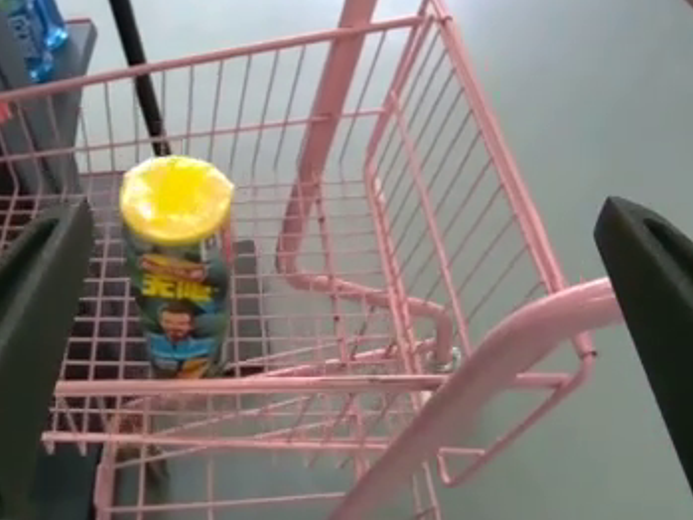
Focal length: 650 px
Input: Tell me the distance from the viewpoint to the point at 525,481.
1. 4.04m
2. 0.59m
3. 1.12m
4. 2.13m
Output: 3. 1.12m
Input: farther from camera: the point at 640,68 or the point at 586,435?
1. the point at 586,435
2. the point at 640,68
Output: 2. the point at 640,68
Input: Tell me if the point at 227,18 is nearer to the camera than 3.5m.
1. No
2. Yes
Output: 2. Yes
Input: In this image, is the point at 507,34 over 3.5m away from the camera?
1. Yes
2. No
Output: 2. No
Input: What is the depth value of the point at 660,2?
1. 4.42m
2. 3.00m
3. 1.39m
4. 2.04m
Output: 4. 2.04m
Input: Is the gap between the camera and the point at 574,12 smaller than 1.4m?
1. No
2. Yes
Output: 1. No
